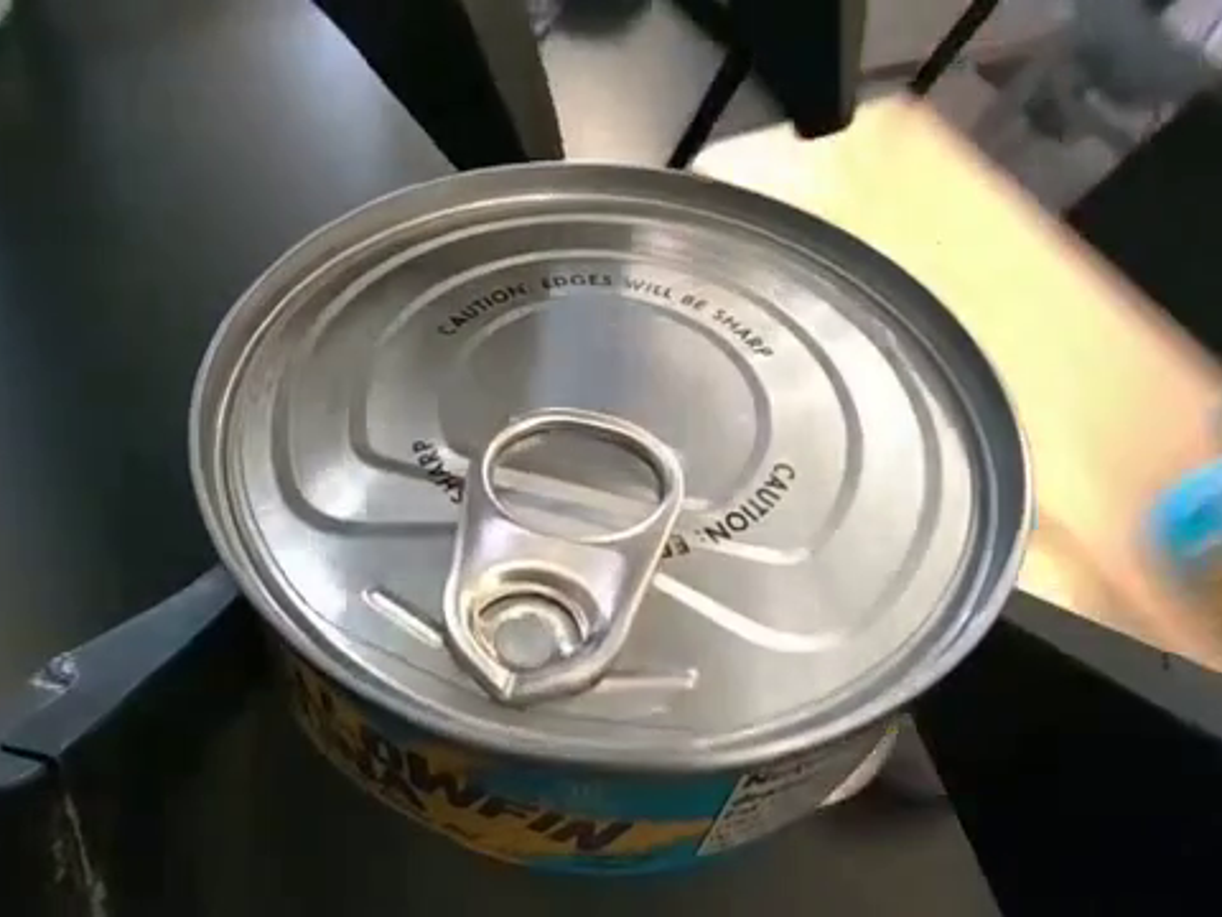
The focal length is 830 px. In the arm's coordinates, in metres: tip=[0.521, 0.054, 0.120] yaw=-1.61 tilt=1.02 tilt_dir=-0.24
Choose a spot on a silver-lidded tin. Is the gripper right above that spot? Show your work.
Silver-lidded tin: at (604, 599)
Going straight down, the gripper lands at: (607, 601)
Error right in the image ≈ -0.012 m
Error up in the image ≈ -0.016 m
Image right, in the arm's axes = (cos(yaw), sin(yaw)) = (cos(-1.61), sin(-1.61)) = (-0.039, -0.999)
Image up, in the arm's axes = (-sin(yaw), cos(yaw)) = (0.999, -0.039)
Move = error right × image right + error up × image up = -0.012 × (-0.039, -0.999) + (-0.016) × (0.999, -0.039) = (-0.016, 0.013) m
New position = tip + move = (0.521, 0.054) + (-0.016, 0.013) = (0.505, 0.067) m
Distance to move = √((-0.016)² + 0.013²) = 0.021 m
Lined up (within 0.02 m)? 0.021 ≥ 0.02, so no
